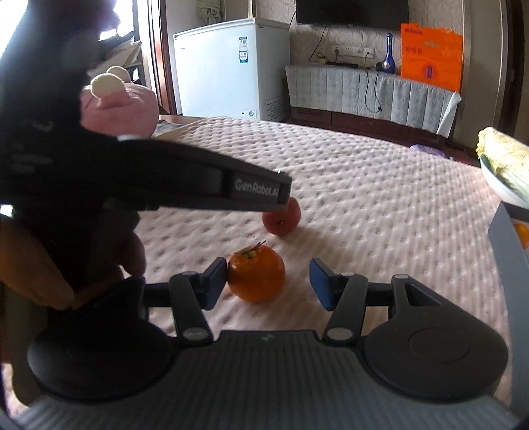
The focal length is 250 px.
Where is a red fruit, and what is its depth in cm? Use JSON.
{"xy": [282, 220], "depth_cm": 20.3}
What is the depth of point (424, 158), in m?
0.333
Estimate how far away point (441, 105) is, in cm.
115.6
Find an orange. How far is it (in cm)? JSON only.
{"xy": [256, 276], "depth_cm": 14.0}
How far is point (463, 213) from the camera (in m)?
0.221
